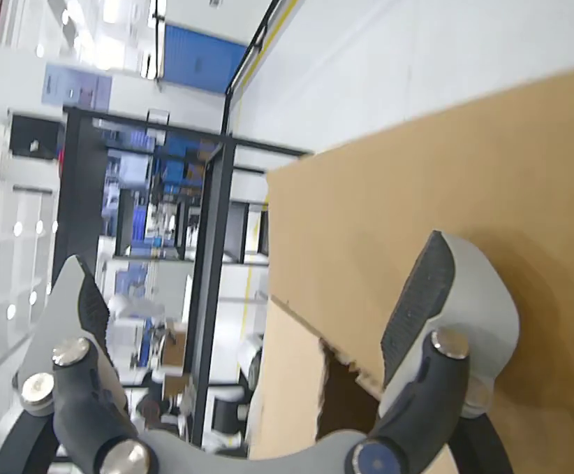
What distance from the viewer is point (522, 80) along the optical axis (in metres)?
0.912

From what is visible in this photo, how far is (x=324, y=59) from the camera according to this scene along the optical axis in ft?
6.883

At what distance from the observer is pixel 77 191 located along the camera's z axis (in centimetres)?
71.4

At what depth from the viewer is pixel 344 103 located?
1.817m

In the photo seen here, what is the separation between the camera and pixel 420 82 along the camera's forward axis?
4.241ft

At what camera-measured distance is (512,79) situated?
3.085ft

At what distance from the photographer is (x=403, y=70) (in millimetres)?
1383

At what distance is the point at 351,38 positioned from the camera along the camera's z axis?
1819 millimetres
